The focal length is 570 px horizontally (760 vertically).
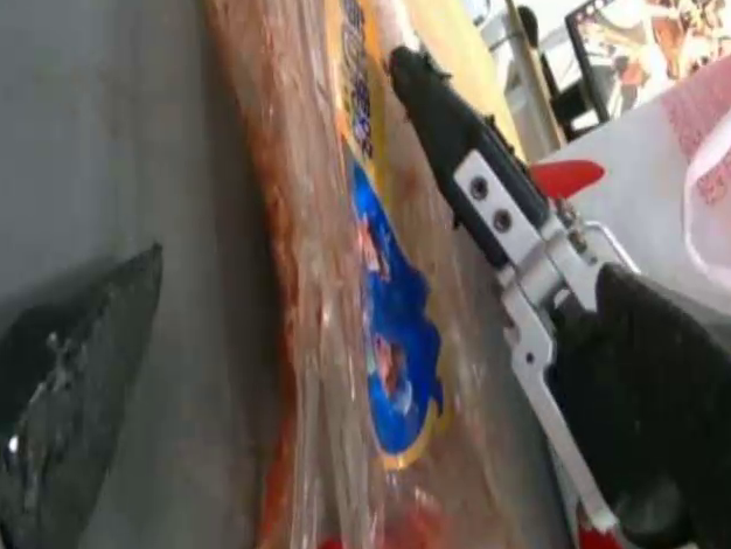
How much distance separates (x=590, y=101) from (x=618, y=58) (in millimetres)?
92

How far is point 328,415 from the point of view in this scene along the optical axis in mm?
130

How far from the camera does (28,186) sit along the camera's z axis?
0.110 meters

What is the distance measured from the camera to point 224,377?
14.2 cm

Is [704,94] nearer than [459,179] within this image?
No

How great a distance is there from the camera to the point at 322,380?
131mm

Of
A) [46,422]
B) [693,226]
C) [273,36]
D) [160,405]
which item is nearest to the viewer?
[46,422]

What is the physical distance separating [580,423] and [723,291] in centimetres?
20.0

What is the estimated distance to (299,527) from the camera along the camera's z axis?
0.126 meters

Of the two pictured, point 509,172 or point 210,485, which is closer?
point 210,485

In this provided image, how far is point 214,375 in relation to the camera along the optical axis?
13.9 centimetres

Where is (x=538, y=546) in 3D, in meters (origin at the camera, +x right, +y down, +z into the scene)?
(0.093, 0.110, 0.311)

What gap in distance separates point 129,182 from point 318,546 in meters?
0.078

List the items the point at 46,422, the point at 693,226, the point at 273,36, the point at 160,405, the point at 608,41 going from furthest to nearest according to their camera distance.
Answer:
1. the point at 608,41
2. the point at 693,226
3. the point at 273,36
4. the point at 160,405
5. the point at 46,422

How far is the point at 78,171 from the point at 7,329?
1.59 inches

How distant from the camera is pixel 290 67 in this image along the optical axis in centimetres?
15.2

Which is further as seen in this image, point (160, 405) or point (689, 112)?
point (689, 112)

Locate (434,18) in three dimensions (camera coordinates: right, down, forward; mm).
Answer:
(66, -184, 550)

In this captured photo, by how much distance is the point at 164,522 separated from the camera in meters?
0.113

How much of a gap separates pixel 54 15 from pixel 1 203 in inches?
1.76

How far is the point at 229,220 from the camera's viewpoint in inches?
6.44

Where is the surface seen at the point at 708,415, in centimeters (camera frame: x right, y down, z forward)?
(5.6, 1.7, 9.5)

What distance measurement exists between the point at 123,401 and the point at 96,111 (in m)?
0.056
